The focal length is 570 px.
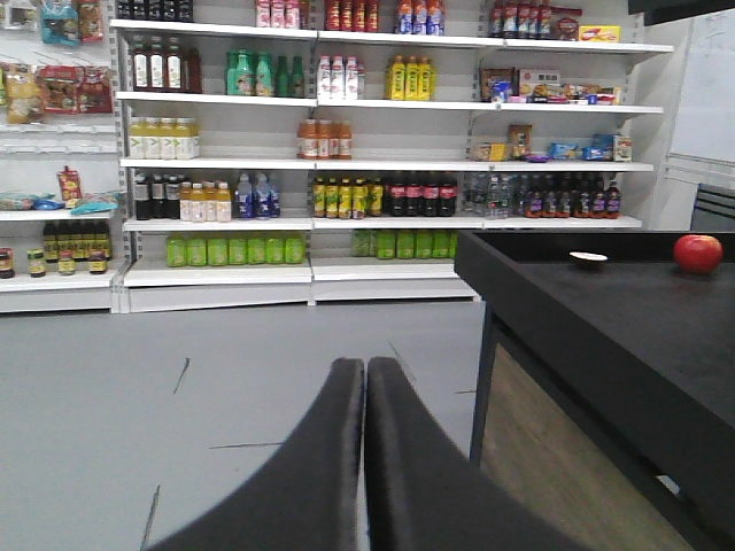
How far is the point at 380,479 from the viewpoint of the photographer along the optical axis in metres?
0.083

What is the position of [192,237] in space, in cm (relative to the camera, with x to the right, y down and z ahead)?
(-86.5, -10.0, 286.2)

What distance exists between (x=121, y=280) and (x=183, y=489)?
56.89 inches

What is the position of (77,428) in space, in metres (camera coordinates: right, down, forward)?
(-0.882, 0.529, 1.765)

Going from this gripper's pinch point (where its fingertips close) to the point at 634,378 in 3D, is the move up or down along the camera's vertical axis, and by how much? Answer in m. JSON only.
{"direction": "down", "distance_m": 0.115}

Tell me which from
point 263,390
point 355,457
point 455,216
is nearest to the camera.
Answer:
point 355,457

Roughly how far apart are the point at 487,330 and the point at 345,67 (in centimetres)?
184.6

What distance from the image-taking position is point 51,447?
5.479ft

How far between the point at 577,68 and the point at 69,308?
2.830 meters

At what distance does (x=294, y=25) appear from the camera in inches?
103.39

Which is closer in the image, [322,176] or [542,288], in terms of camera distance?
[542,288]

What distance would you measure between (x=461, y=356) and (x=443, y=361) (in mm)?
95

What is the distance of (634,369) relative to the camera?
681 mm

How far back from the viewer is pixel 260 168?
107.79 inches

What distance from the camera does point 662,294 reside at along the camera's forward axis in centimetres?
111.7

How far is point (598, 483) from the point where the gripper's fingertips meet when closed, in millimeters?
881

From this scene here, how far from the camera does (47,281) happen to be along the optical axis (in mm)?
2636

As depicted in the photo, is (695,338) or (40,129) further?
(40,129)

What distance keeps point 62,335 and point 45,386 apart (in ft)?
1.481

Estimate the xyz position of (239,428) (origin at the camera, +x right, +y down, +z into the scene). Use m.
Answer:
(-0.392, 0.539, 1.788)

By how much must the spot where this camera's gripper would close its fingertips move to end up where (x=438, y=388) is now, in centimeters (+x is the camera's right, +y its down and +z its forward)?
(26.7, 45.2, 195.6)

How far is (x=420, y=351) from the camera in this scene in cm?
237.2

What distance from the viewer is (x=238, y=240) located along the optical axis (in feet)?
9.437

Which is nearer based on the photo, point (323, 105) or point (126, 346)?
point (126, 346)

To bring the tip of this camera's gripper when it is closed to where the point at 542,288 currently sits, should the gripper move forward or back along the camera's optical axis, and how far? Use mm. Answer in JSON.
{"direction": "forward", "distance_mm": 776}

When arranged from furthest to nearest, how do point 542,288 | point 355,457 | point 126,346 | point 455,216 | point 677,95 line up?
point 455,216, point 677,95, point 126,346, point 542,288, point 355,457

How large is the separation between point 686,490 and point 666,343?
338 millimetres
